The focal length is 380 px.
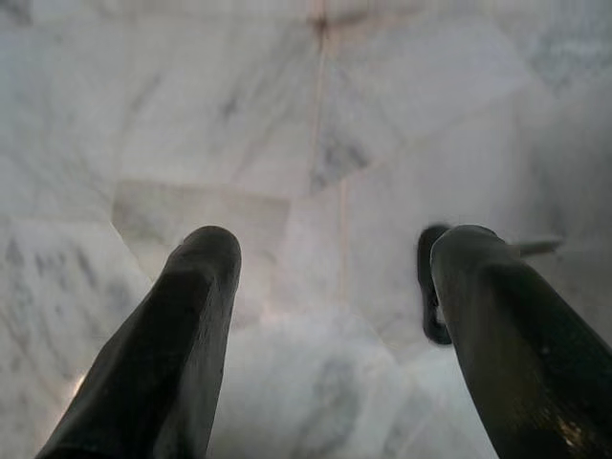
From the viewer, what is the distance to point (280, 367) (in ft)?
2.212

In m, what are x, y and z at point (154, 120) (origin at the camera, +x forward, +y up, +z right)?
(0.701, 0.202, -0.280)

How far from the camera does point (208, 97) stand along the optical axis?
0.679 m

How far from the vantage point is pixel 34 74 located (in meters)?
0.793

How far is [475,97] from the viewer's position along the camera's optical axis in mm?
611

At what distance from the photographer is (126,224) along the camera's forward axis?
71.3 cm

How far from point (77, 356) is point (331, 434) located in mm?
504

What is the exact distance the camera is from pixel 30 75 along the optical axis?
79.7 centimetres

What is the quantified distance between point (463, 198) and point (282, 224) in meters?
0.298

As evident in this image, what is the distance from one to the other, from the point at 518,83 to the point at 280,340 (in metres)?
0.571

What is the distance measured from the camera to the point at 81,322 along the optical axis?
0.737m

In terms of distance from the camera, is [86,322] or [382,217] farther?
[86,322]

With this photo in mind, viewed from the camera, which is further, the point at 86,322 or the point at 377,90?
the point at 86,322

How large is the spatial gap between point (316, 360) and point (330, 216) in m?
0.247

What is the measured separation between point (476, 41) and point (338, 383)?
1.977 ft

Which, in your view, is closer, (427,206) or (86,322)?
(427,206)

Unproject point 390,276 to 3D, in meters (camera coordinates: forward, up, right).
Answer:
(0.639, -0.076, 0.136)

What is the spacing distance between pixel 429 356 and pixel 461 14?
55.1cm

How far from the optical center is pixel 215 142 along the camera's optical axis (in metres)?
0.678

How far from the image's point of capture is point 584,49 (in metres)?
0.592

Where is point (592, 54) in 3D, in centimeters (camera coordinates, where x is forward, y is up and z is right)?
(59.1, 27.1, 43.5)
